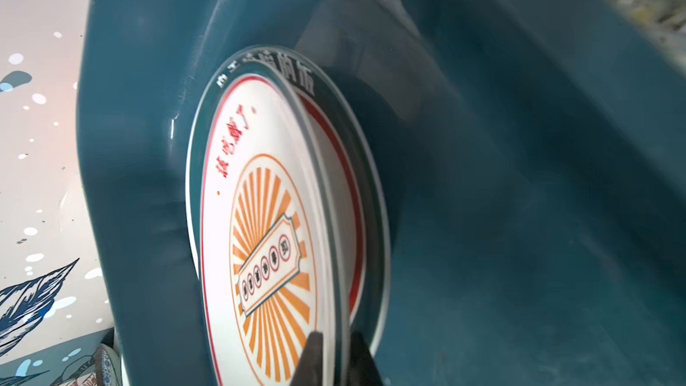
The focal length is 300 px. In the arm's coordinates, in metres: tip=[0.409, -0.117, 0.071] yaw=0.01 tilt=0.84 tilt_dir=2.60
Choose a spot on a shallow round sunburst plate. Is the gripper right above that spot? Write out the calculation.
Shallow round sunburst plate: pixel (270, 237)
Where the gripper would land: (408, 292)
Offset right in the picture: about -0.069 m
Offset up in the picture: about 0.015 m
Picture right, in the arm's axes = (cos(yaw), sin(yaw)) = (cos(0.01), sin(0.01)) = (1.000, 0.010)
Picture up, in the arm's axes = (-sin(yaw), cos(yaw)) = (-0.010, 1.000)
Move = offset right * picture right + offset up * picture up = -0.069 * (1.000, 0.010) + 0.015 * (-0.010, 1.000) = (-0.069, 0.014) m
Goal = tip + move = (0.409, -0.117) + (-0.069, 0.014) = (0.340, -0.103) m
Length of the move = sqrt((-0.069)^2 + 0.014^2) = 0.070 m
Lined up (within 0.02 m)? 0.070 >= 0.02, so no
